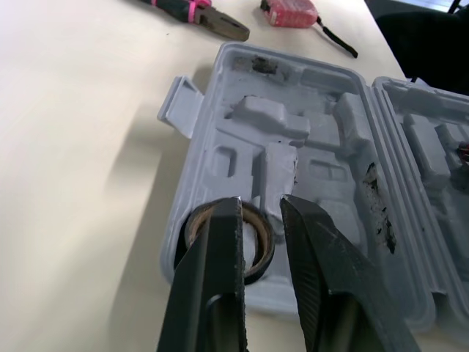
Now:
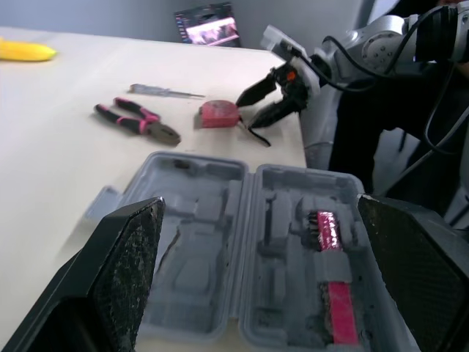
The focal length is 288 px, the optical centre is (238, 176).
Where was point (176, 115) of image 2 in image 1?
[228, 6]
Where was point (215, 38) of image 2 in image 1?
out of view
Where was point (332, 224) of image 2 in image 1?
out of view
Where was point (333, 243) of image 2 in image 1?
out of view
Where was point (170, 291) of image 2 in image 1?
hidden
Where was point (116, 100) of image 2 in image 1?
out of view
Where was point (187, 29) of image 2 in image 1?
out of view
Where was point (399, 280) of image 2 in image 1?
on the gripper
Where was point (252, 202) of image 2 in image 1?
[387, 124]
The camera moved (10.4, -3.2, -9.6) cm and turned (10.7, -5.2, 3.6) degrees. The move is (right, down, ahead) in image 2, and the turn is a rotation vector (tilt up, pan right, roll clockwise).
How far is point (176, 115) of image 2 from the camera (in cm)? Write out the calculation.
Same point in image 1: (228, 6)
Lens distortion: small
Corrected for the turn = (228, 6) rotated by (-10.7, 5.2, -3.6) degrees = (246, 72)
Disparity in x = 246 - 176 = 70 px
Pixels from centre = 246 - 238 = 8 px
Depth = (focal length * move right - pixels from centre * move ahead) / disparity = (288 * 10.4 - 8 * (-9.6)) / 70 = (2995.2 - (-76.8)) / 70 = 3072 / 70 = 43.9 cm
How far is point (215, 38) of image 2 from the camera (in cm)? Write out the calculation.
Same point in image 1: out of view, so can't triangulate
Depth ≈ 98.1 cm
